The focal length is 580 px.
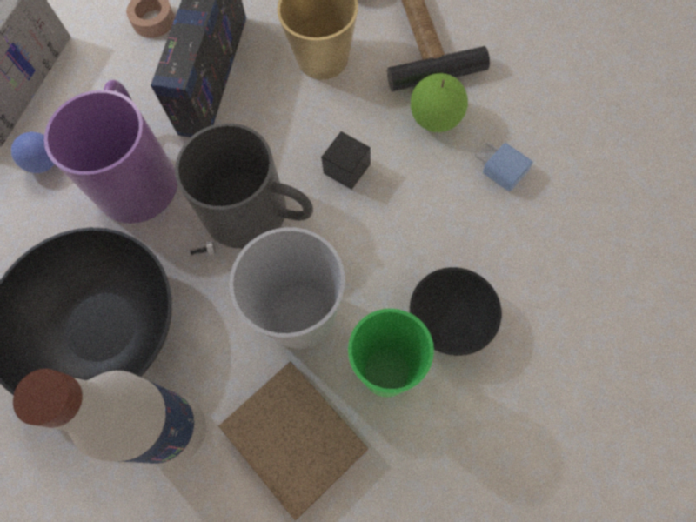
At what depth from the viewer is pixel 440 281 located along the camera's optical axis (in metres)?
0.56

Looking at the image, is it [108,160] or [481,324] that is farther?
[108,160]

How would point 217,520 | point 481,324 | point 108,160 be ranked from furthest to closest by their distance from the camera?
1. point 108,160
2. point 481,324
3. point 217,520

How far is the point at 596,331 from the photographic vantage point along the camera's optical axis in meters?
0.55

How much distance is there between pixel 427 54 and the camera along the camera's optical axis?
0.64 metres

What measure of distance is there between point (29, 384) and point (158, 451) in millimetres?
146

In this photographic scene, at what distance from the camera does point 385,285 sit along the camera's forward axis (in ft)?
1.88

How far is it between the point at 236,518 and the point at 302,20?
1.681 ft

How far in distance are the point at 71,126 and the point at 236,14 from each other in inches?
8.97

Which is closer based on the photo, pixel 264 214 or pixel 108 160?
pixel 264 214

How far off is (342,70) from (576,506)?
1.638 feet

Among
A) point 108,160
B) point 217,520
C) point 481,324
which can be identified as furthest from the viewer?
point 108,160

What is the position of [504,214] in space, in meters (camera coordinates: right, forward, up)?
(0.160, 0.595, 0.048)

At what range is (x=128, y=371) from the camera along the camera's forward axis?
53.6 cm

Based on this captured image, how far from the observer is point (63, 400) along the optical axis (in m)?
0.31

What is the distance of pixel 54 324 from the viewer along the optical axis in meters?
0.56

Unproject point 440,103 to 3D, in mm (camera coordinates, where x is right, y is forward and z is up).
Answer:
(93, 584, 158)

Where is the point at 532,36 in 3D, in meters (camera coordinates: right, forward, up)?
(0.213, 0.673, 0.260)

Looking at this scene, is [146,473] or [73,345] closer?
[146,473]

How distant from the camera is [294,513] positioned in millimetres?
484

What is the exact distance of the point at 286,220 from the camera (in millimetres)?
600

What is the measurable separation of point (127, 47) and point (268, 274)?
36.2 centimetres

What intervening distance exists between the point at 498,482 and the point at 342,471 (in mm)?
137
